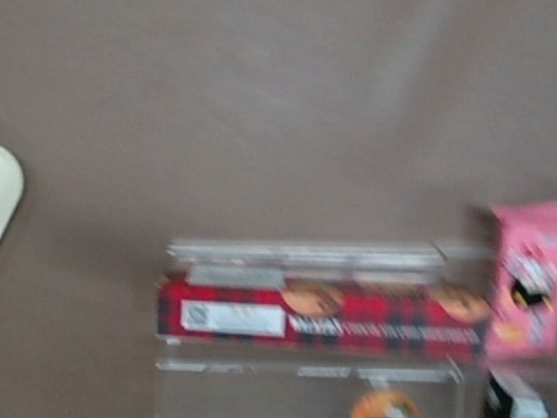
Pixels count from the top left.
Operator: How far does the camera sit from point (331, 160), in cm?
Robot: 59.5 centimetres.
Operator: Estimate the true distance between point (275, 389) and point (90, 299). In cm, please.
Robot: 18.5 centimetres.
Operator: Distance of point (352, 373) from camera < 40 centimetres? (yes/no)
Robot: No.
